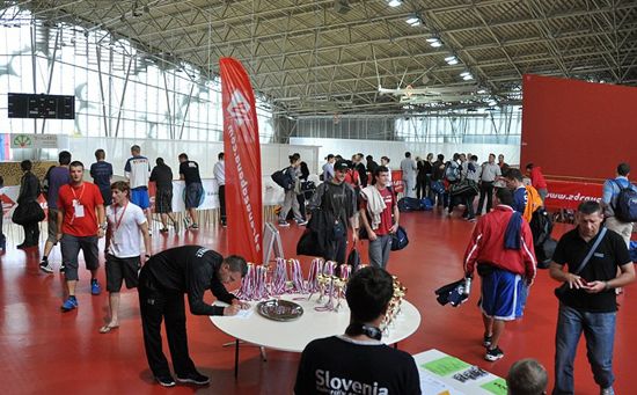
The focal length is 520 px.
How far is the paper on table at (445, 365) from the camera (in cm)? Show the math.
Endpoints: (421, 364), (469, 366)
Real size ≈ 24.9 cm
Size in pixels = sqrt((469 - 421)^2 + (366 - 364)^2) = 48 px
Depth = focal length * real size / size in pixels = 520 * 24.9 / 48 = 269.8 cm
